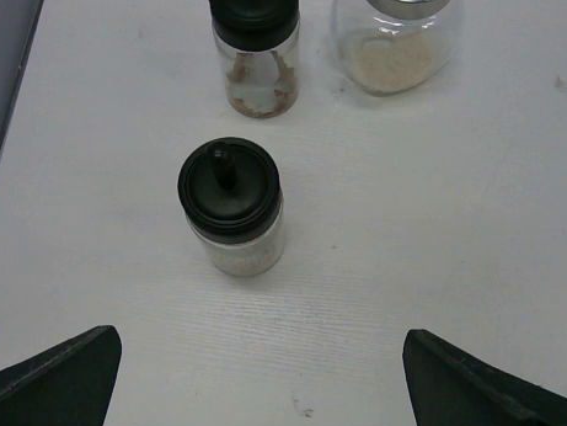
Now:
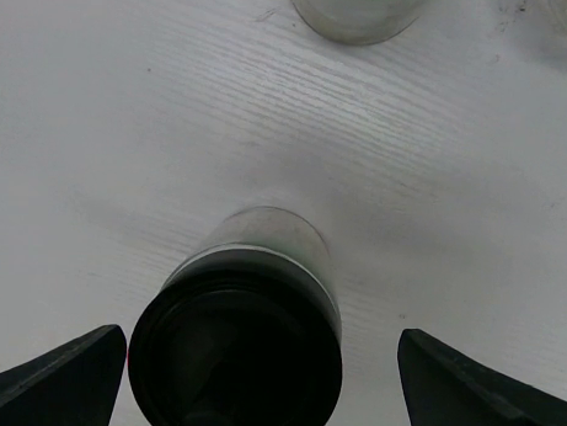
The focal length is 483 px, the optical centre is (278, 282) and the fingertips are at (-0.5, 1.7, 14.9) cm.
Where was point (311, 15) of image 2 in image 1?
[242, 107]
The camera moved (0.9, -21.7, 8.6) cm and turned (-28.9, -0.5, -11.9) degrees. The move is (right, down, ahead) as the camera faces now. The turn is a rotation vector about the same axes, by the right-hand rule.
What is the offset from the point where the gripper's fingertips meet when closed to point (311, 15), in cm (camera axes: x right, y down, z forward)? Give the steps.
Same point in image 1: (242, 107)
Lens distortion: small
With the camera's turn undone = (242, 107) rotated by (28.9, 0.5, 11.9) degrees = (318, -274)
Parallax in y = -274 - 15 = -289 px
Pixels from centre = -274 - 282 = -556 px
Depth = (focal length × move down - pixels from centre × move ahead) / parallax = (483 × (-21.7) - (-556) × 8.6) / (-289) = (-10481.1 - (-4781.6)) / (-289) = -5699.5 / (-289) = 19.7 cm
Right of the camera ≈ 1.4 cm
Down from the camera ≈ -11.0 cm
From the fingertips = (right, down, depth) - fingertips = (1.4, -11.0, 19.7) - (-0.5, 1.7, 14.9) = (1.9, -12.7, 4.8) cm
Would the fingertips close on that exact spot? no
